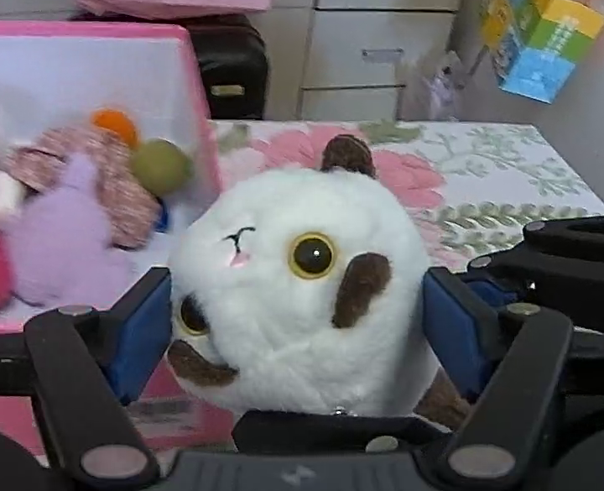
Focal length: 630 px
Q1. Can you tell how far the point at (93, 211) is from the camera (centimeters)? Leave out the unit.
A1. 36.4

Q2. I'm checking: the point at (235, 331) further than 21 cm from the camera?
A2. nope

Q3. Where in the image do you see the white plush, and how far from the camera (in centimeters)?
A3. (300, 288), 13.4 cm

